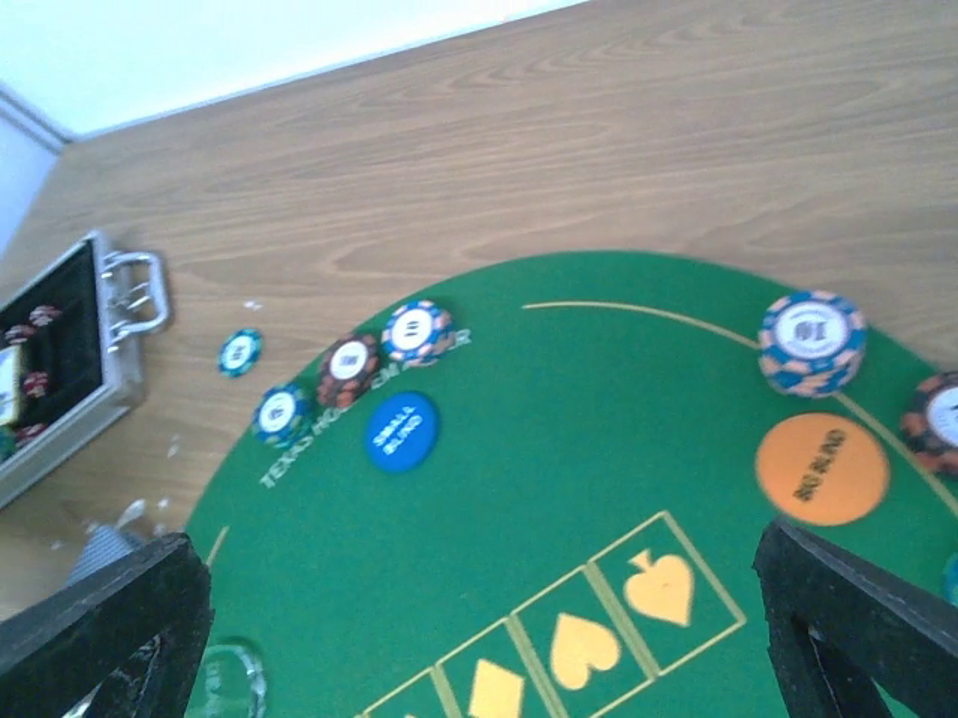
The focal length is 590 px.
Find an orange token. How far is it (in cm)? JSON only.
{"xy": [819, 464], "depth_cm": 25.0}
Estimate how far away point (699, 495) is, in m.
0.268
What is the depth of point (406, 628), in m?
0.298
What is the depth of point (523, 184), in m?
0.397
